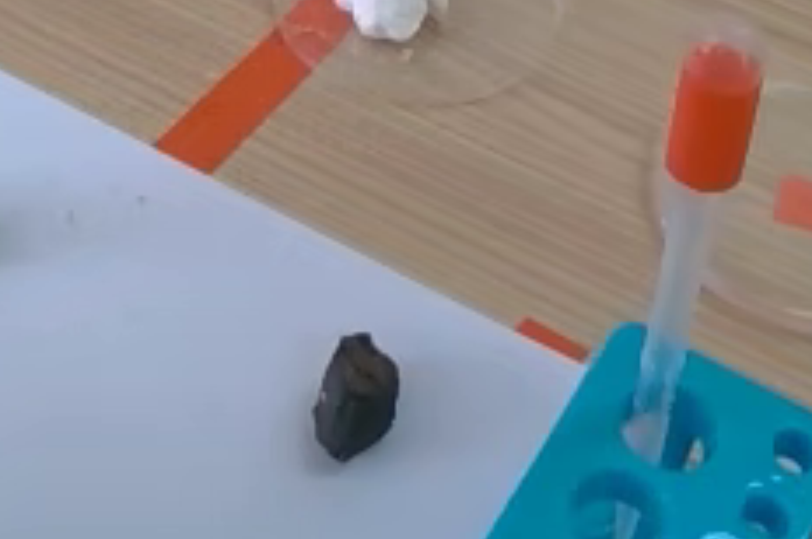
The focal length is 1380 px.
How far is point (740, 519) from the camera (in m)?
0.245
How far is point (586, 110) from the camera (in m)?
0.416
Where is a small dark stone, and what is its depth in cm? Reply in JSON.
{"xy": [358, 404], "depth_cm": 31.4}
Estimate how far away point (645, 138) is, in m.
0.411
